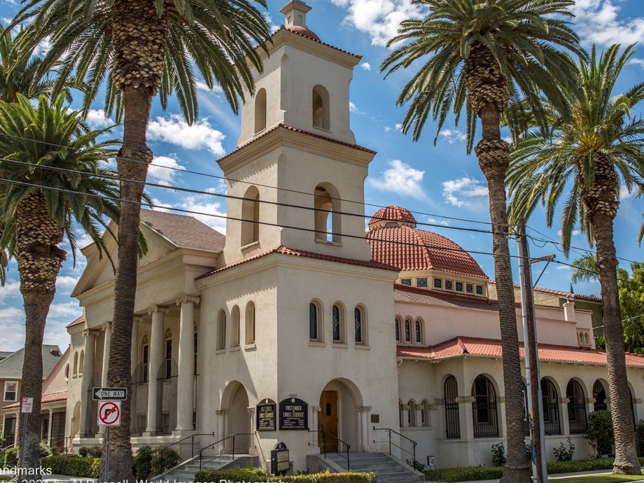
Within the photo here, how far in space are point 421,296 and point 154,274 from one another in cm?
1302

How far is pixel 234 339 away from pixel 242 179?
22.7ft

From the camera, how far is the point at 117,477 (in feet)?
62.2

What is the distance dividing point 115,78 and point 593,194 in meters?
18.1

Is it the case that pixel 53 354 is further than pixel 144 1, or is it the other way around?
pixel 53 354

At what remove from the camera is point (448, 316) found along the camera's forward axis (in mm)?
34856

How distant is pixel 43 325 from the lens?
26496 mm

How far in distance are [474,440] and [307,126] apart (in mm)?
14720

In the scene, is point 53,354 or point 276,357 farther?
point 53,354

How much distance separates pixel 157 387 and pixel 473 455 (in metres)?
14.1

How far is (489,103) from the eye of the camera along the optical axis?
23707 mm

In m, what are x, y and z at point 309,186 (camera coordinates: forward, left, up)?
(28.47, 0.52, 2.24)

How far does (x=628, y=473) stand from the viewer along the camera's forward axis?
2462 cm

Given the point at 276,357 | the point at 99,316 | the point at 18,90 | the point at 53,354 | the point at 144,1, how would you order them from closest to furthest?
1. the point at 144,1
2. the point at 276,357
3. the point at 18,90
4. the point at 99,316
5. the point at 53,354

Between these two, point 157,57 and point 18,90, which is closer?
point 157,57

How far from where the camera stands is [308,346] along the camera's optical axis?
25952 millimetres

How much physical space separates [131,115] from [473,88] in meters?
11.4

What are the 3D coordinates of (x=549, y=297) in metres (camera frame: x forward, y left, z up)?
(47.85, -15.82, -3.87)

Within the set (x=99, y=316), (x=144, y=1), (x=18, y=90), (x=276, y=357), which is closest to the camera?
(x=144, y=1)

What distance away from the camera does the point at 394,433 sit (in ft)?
90.7

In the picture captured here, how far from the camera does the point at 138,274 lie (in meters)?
33.5

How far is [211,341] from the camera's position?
29.3m

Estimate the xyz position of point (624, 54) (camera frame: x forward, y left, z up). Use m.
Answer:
(27.07, -12.03, 7.41)
